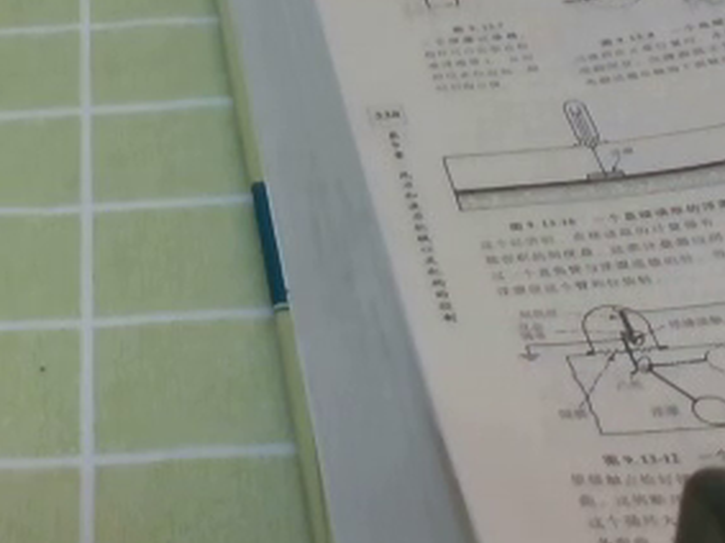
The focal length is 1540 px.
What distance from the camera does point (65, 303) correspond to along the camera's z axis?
1.200 feet

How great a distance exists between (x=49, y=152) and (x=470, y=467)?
0.533 feet

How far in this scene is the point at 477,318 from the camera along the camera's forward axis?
1.114 feet

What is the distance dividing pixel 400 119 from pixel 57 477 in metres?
0.13

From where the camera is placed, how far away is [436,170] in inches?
14.94

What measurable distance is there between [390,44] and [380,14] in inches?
0.63

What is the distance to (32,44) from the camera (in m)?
0.44

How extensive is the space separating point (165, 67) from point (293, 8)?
40 millimetres

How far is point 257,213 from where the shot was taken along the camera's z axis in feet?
1.28

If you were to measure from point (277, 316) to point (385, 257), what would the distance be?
1.14 inches

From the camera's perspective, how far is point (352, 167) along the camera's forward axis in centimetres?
38.3

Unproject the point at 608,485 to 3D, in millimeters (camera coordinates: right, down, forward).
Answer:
(46, 40, 302)

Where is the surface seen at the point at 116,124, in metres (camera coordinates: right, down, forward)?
(-0.067, -0.040, 0.418)

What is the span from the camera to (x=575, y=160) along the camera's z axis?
0.38 meters

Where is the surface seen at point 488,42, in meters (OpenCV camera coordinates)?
(0.034, -0.062, 0.422)

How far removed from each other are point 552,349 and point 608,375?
0.01 m

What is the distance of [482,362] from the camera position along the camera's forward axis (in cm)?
32.9

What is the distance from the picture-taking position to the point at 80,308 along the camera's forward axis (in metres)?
0.36
